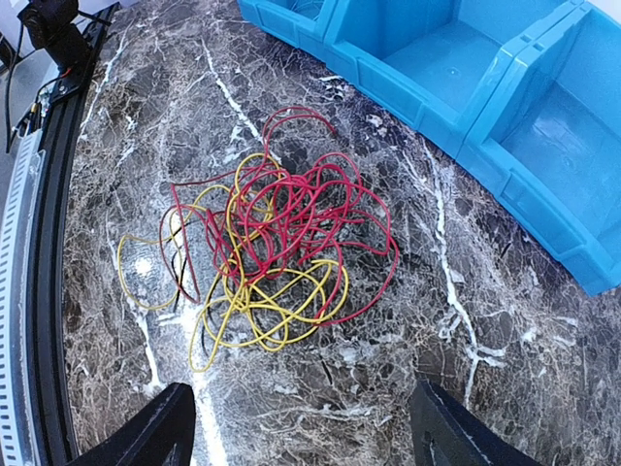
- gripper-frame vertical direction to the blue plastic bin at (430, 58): up
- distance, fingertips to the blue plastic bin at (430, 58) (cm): 36
